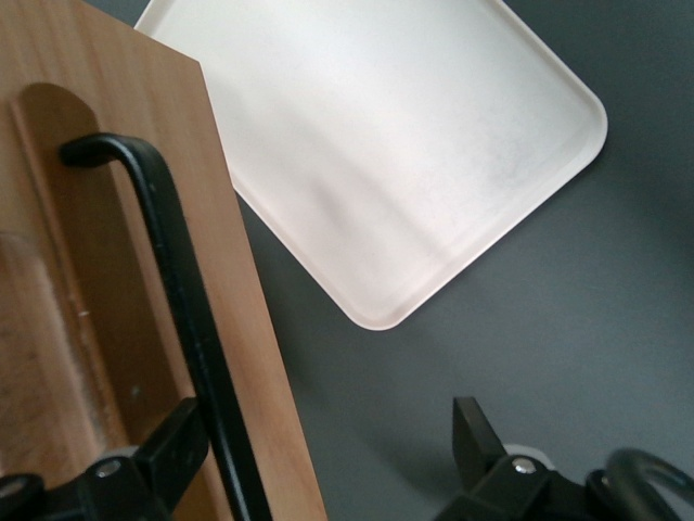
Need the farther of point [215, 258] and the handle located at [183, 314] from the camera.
Probably point [215, 258].
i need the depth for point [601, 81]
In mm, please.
It's 315 mm away.
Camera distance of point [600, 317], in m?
Approximately 0.344 m.
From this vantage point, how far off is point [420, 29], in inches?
I'd say 13.5 in.
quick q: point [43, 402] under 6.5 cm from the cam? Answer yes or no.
no
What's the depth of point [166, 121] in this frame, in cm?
Approximately 19.5 cm.
